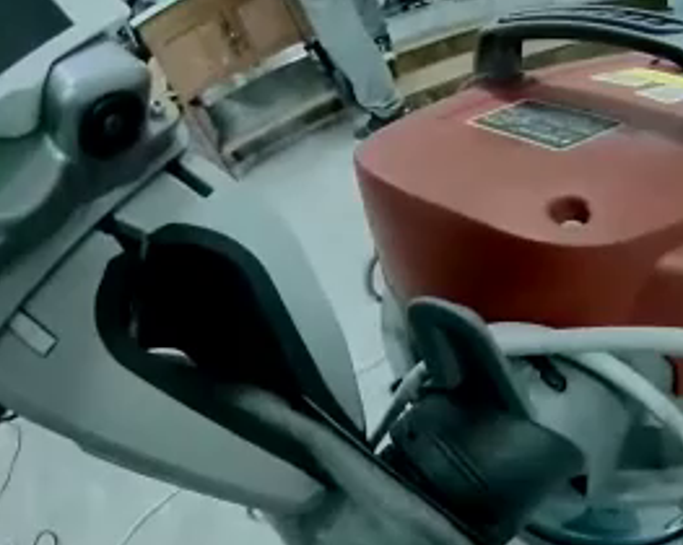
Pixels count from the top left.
<question>What's the depth to the vacuum cleaner at [583, 198], in cm? Reply in plain English.</question>
<answer>In camera coordinates, the vacuum cleaner at [583, 198] has a depth of 10.2 cm.</answer>
<question>Next, the distance between the spot at [286, 120] and the vacuum cleaner at [583, 198]. I need it in cm. Reply in plain English.</question>
<answer>A straight line from the spot at [286, 120] to the vacuum cleaner at [583, 198] would be 187.9 cm long.</answer>
<question>How far back from the lens is the spot at [632, 271], in cm? Reply in plain English.</question>
<answer>Judging by eye, the spot at [632, 271] is 8.9 cm from the camera.</answer>
<question>How far is the spot at [572, 159] from where the picture was taken, in cm? Reply in plain English.</question>
<answer>In this image, the depth of the spot at [572, 159] is roughly 12.0 cm.</answer>
<question>How far does the spot at [286, 120] lie from the point of view of this shot, in cm? Reply in plain English.</question>
<answer>In camera coordinates, the spot at [286, 120] has a depth of 183.7 cm.</answer>
<question>Camera-to-spot at [292, 138] range, in cm? Reply in plain English.</question>
<answer>From where the picture was taken, the spot at [292, 138] is about 189.6 cm away.</answer>
<question>What is the distance between the camera and the spot at [159, 515], in cm? Reply in plain English.</question>
<answer>The z-distance from the camera to the spot at [159, 515] is 69.2 cm.</answer>
<question>Which would the camera see as farther away: the spot at [279, 115] or the spot at [359, 245]? Reply in plain English.</question>
<answer>Of the spot at [279, 115] and the spot at [359, 245], the more distant from the viewpoint is the spot at [279, 115].</answer>
